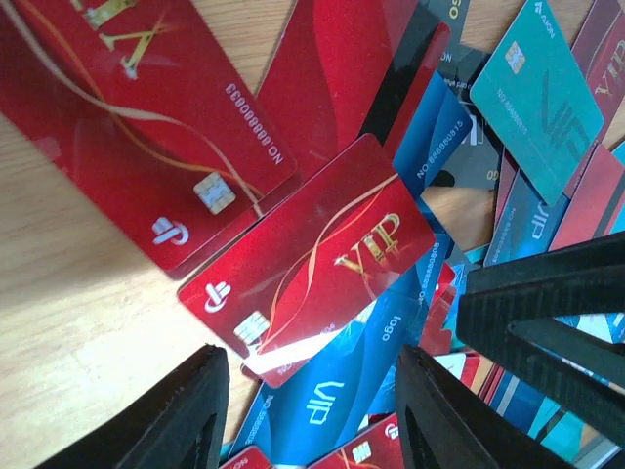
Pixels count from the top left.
Which word should not go in the gap of 'in real life, the red VIP card located at (289, 285) is ___ than the blue card located at (441, 122)', bigger or smaller?
A) bigger B) smaller
-> B)
Is the blue card located at (441, 122) less or more of a hazard to an arm working on the left side of the view than to one on the right?
A) less B) more
-> A)
If you swept your eyes down from the top edge of the picture, which of the red VIP card located at (289, 285) or the blue card located at (441, 122) would you come to first?
A) the blue card B) the red VIP card
-> A)
In the camera image, the red VIP card located at (289, 285) is present on which side of the blue card located at (441, 122): left or right?
A) right B) left
-> B)
Someone mistakenly called the smaller of these two the bigger one. Which did they call bigger, the red VIP card located at (289, 285) or the blue card located at (441, 122)?
A) the red VIP card B) the blue card
-> B)
